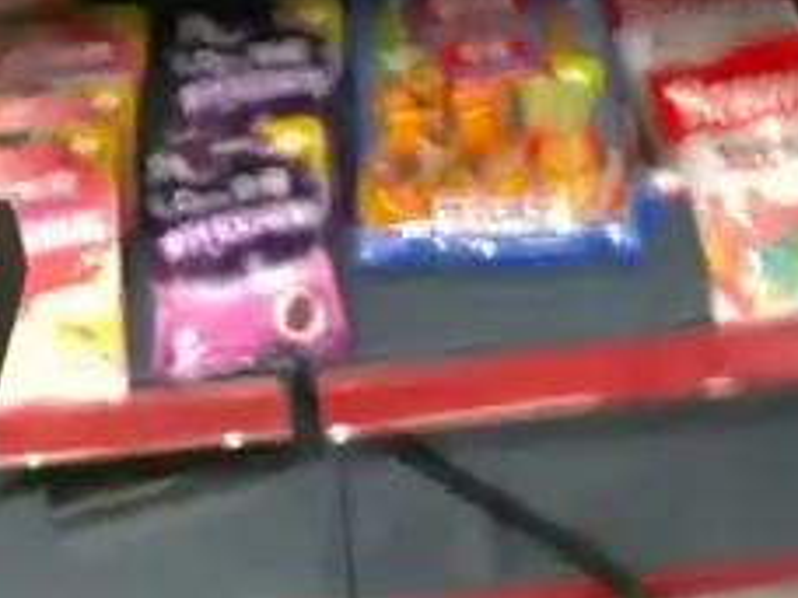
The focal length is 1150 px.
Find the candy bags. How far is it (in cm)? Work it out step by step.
Pixel: (477, 106)
Edges: (355, 103), (625, 98)
Apparent size = √((625 - 355)² + (103 - 98)²) = 270 px
Real size ≈ 15.6 cm
Distance from the camera = focal length × real size / apparent size = 1150 × 15.6 / 270 = 66.4 cm
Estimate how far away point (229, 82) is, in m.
0.69
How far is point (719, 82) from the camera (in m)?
0.65
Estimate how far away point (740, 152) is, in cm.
64.1
